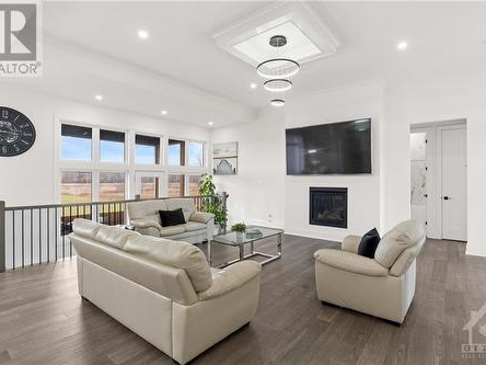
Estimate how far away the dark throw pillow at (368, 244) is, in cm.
279.7
